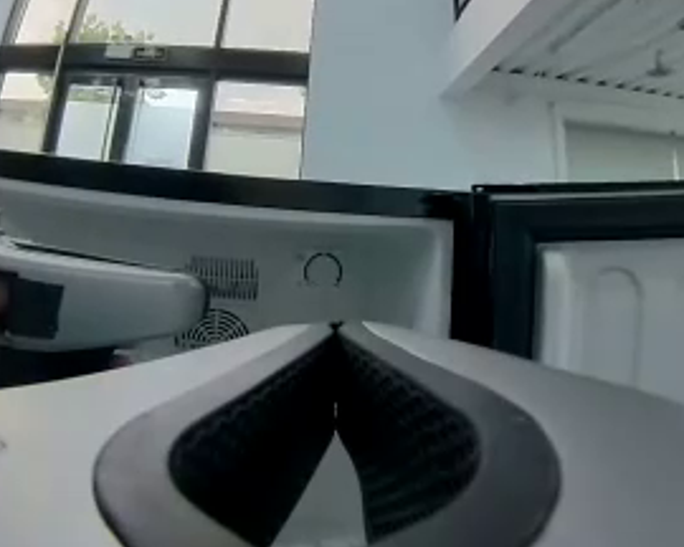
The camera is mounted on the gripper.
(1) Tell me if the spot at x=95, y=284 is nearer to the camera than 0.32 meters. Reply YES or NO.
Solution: YES
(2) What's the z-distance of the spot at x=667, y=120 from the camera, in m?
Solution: About 3.19 meters from the camera.
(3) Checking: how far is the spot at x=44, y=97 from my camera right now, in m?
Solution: That's 3.04 meters.
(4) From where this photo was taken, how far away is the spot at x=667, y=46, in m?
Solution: Somewhere near 2.08 meters.
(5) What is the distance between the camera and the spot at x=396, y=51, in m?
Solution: It's about 2.90 meters away.
